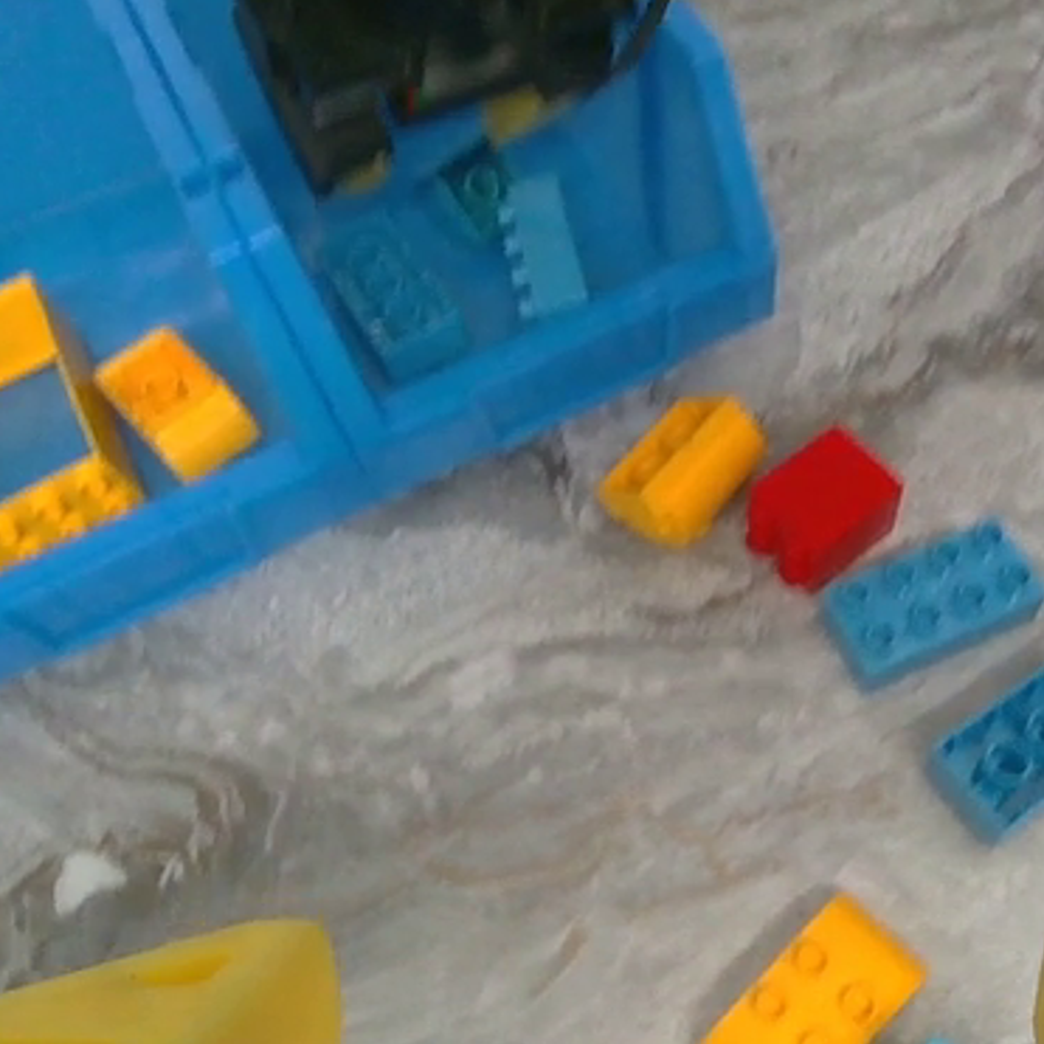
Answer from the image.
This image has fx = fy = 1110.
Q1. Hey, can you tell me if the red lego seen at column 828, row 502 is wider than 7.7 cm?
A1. no

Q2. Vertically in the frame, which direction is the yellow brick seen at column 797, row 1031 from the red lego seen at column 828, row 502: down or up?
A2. down

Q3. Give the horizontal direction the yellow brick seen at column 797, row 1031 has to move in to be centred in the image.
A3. left

